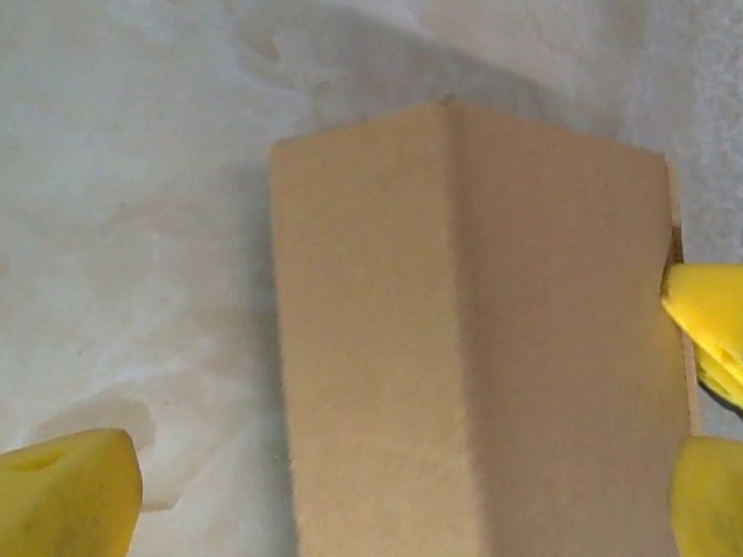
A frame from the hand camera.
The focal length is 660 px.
Input: what sideways move puts the gripper in line with the box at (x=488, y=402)?
Output: 1.7 centimetres to the right
Input: From the tips of the fingers, how far forward along the approach axis is the box?
Output: ~3.3 centimetres
